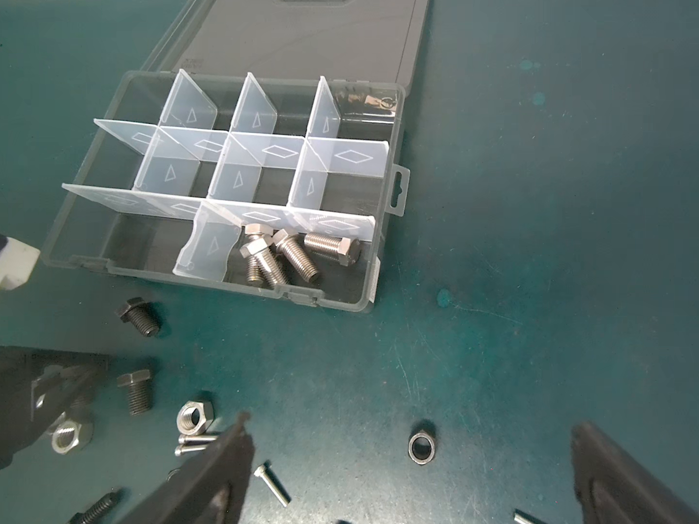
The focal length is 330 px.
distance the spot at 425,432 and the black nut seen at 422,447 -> 1.4 cm
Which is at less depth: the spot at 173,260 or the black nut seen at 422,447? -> the black nut seen at 422,447
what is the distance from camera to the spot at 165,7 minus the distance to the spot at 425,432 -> 25.8 cm
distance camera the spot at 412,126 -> 34.2 cm
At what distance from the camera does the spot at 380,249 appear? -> 27.7 cm
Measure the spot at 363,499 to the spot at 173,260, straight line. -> 27.5 cm
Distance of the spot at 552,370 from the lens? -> 24.1 cm
